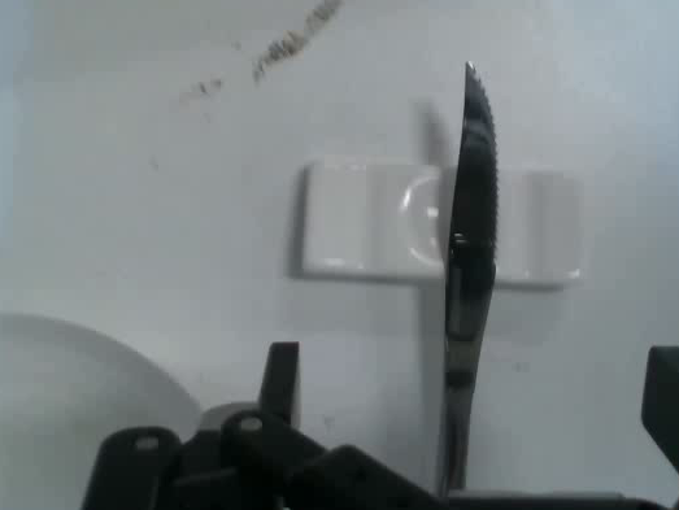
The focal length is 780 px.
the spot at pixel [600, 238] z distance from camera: 28.7 cm
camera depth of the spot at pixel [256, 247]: 28.2 cm
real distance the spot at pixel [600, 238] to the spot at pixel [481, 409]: 7.6 cm
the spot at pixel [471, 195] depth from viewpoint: 26.8 cm
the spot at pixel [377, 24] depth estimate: 28.4 cm
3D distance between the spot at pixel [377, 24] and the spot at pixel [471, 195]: 7.3 cm
